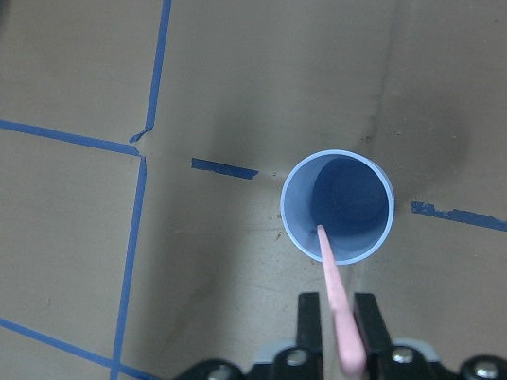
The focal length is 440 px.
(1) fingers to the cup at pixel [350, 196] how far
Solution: 24.1 centimeters.
